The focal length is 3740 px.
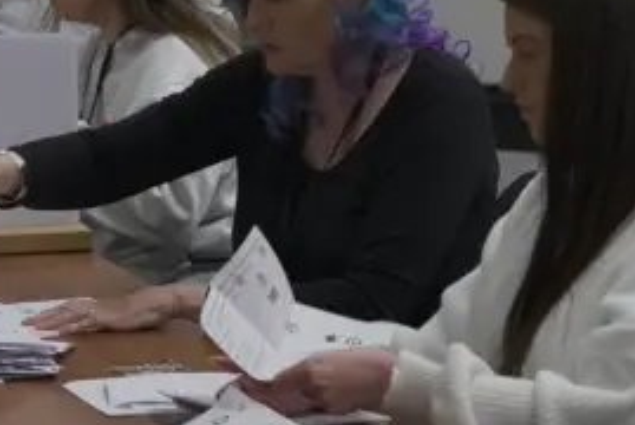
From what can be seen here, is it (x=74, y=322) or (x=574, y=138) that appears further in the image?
(x=74, y=322)

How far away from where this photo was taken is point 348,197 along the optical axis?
5.38m

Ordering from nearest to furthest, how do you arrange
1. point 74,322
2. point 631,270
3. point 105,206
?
point 631,270 → point 74,322 → point 105,206

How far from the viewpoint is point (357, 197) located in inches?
211

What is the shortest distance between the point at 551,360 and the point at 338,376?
25cm

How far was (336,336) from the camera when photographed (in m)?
4.59

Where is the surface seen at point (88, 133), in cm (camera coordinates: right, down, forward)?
(-36, -12, 583)

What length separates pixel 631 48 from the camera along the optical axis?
4.21 m

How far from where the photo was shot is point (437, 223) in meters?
5.32

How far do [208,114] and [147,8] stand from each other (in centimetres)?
92

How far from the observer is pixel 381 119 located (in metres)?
5.35

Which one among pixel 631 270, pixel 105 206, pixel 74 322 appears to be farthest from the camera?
pixel 105 206

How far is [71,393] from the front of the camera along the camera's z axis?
4.54 m

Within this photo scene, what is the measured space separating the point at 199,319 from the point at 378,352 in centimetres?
72

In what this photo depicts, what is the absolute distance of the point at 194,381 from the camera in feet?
14.9

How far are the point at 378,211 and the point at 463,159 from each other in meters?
0.15

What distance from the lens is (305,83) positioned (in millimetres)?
5488

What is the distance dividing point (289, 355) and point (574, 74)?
0.49m

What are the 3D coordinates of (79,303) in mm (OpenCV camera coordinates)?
(-326, 124, 5119)

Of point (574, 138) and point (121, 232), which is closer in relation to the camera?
point (574, 138)

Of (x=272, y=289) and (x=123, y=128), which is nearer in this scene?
(x=272, y=289)

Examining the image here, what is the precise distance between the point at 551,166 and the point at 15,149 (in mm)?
1662

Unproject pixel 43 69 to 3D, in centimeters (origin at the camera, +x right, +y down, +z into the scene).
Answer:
(-44, -23, 601)
